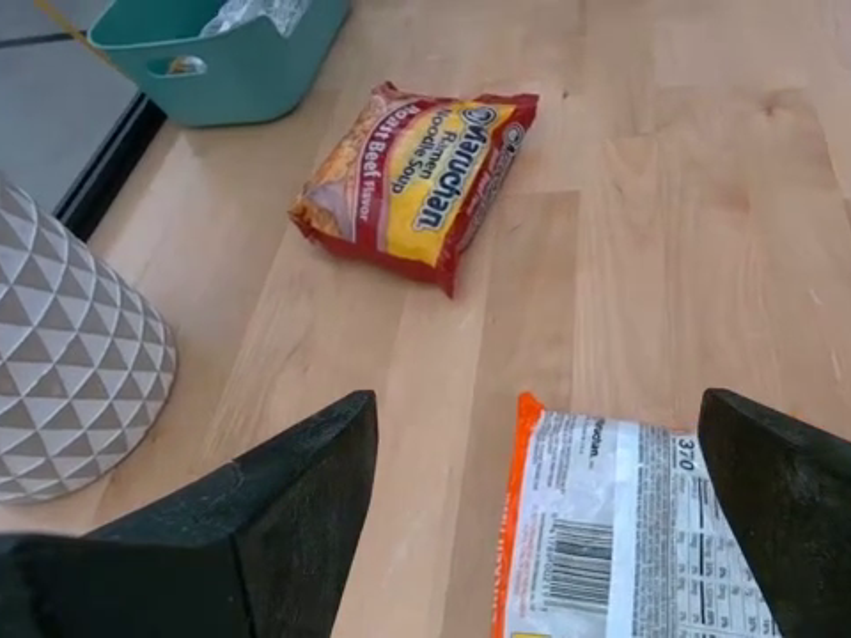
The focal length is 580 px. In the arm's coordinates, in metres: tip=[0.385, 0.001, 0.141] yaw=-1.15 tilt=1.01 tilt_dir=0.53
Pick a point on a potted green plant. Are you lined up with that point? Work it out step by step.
Potted green plant: pixel (48, 353)
Where the gripper would land if lowered straight down: (578, 574)
Gap right in the image ≈ -0.215 m
Gap up in the image ≈ 0.086 m
Image right, in the arm's axes = (cos(yaw), sin(yaw)) = (cos(-1.15), sin(-1.15)) = (0.408, -0.913)
Image up, in the arm's axes = (-sin(yaw), cos(yaw)) = (0.913, 0.408)
Move = gap right × image right + gap up × image up = -0.215 × (0.408, -0.913) + 0.086 × (0.913, 0.408) = (-0.009, 0.231) m
New position = tip + move = (0.385, 0.001) + (-0.009, 0.231) = (0.376, 0.232) m
Distance to move = √((-0.009)² + 0.231²) = 0.231 m
Lined up (within 0.02 m)? 0.231 ≥ 0.02, so no
